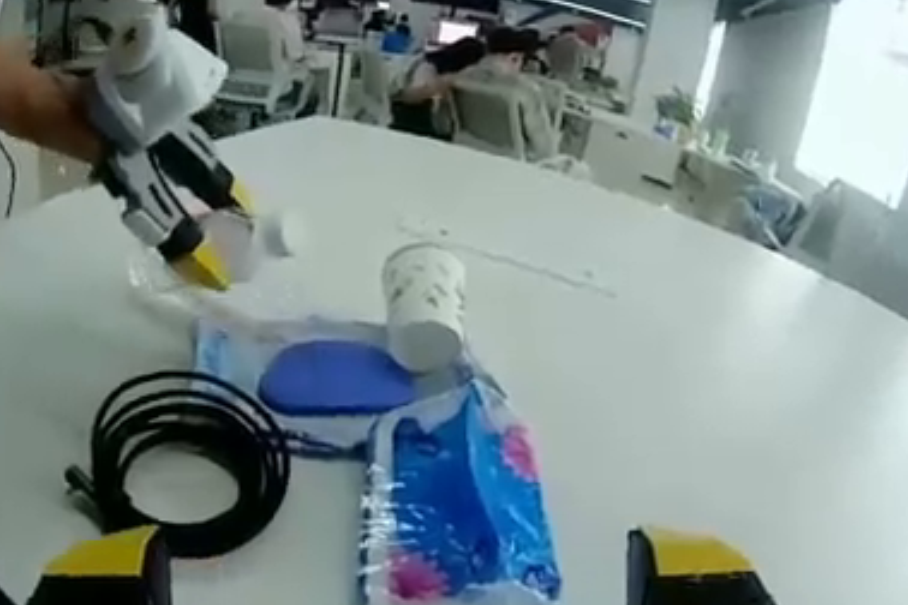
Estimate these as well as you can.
Prompt: 3 cm wide hole, the paper cup pass or not
Reply YES or NO.
Response: NO.

Prompt: Along whichever side is longest, how long is the paper cup? Answer in centimeters. Leave out the unit.
Response: 10.2

Prompt: Depth of the tissue pack from the viewer? Answer in centimeters. Leave out the unit.
Response: 25.3

Prompt: Give an estimate of the distance between the tissue pack at (457, 505) and the bottle at (236, 243). Answer in centimeters. Leave out the unit.
Response: 23.7

